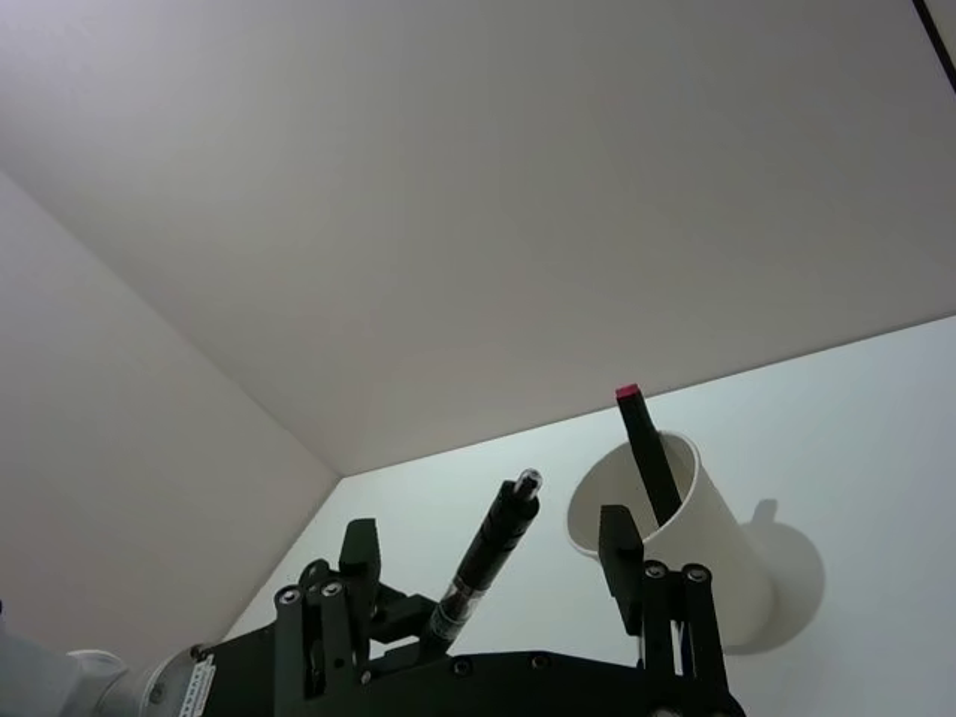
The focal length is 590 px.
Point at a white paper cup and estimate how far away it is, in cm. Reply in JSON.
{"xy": [702, 534], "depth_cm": 30.4}
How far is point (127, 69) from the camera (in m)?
0.599
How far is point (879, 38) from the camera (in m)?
0.332
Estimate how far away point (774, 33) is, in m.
0.351
